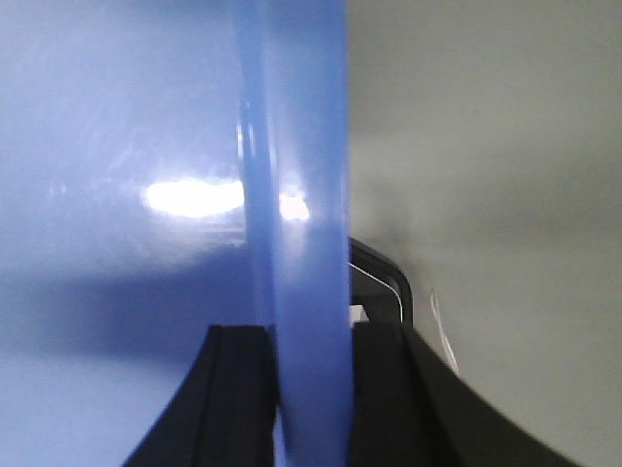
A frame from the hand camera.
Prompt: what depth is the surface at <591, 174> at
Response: 110.3 centimetres, roughly.

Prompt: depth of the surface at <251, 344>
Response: Its depth is about 9.8 centimetres.

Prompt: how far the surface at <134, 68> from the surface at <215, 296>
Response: Estimated: 5.6 centimetres.

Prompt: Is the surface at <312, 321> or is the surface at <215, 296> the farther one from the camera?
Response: The surface at <215, 296> is further.

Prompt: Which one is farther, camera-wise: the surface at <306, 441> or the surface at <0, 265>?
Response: It would be the surface at <0, 265>.

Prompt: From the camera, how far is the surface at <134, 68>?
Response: That's 11.7 centimetres.

